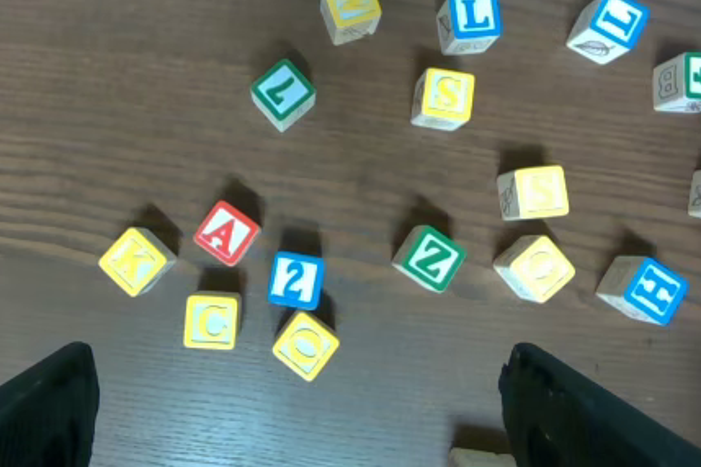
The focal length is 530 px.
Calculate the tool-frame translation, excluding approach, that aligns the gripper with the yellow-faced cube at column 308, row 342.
Move 0.8 centimeters to the right and 14.5 centimeters down.

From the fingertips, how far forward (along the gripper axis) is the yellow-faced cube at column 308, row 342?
It's 16.7 centimeters.

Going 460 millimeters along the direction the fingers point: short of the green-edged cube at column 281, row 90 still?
no

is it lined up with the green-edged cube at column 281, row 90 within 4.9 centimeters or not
yes

